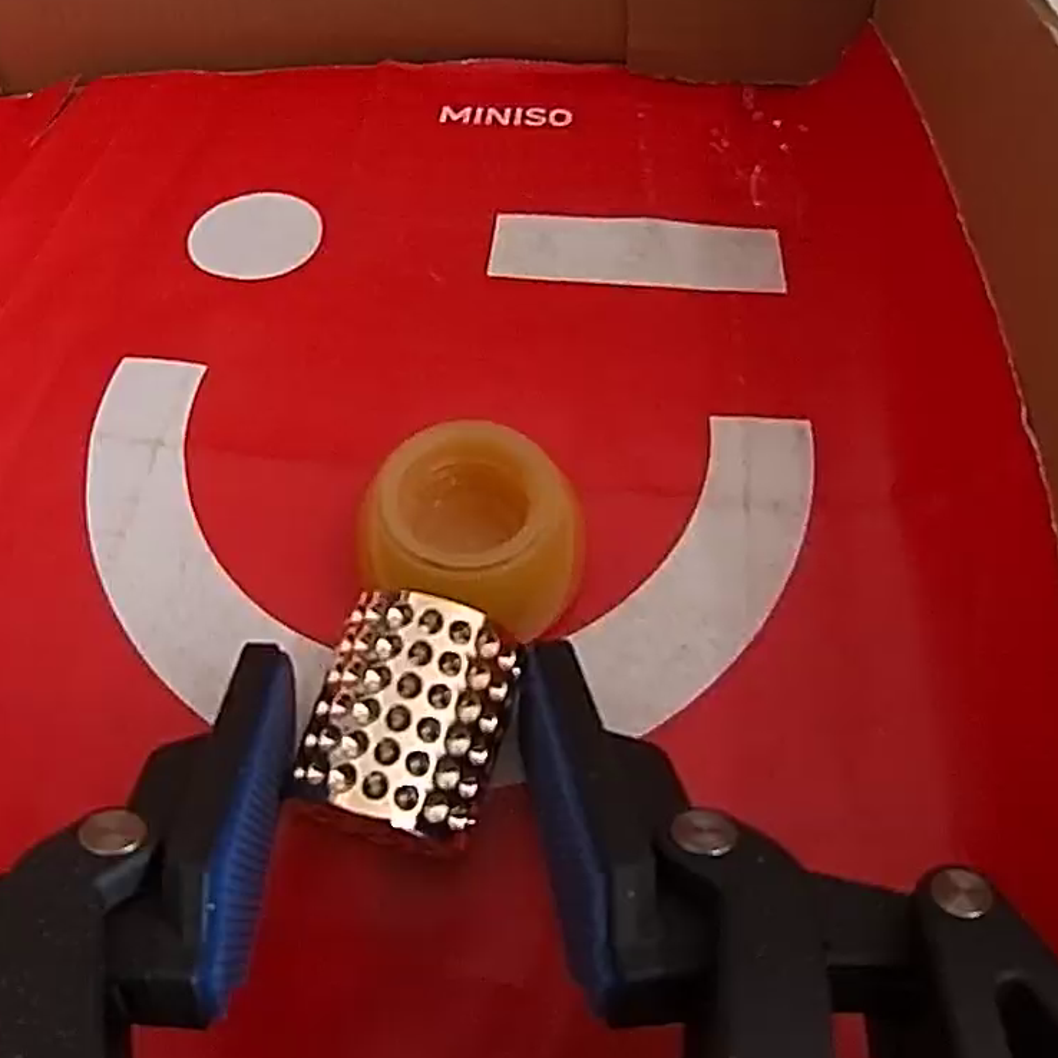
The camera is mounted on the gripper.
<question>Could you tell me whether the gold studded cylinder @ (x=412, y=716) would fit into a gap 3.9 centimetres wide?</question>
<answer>yes</answer>
